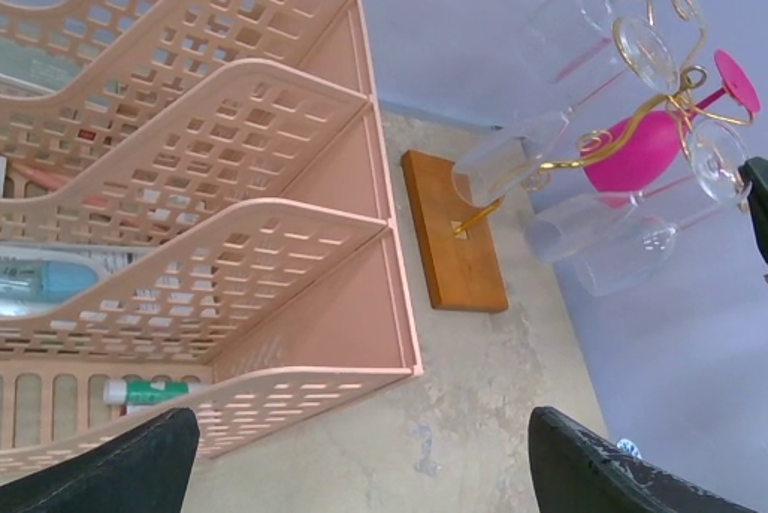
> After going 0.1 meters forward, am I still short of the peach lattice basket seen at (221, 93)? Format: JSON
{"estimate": true}
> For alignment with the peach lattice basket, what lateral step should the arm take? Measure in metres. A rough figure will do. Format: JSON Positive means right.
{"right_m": -0.08}
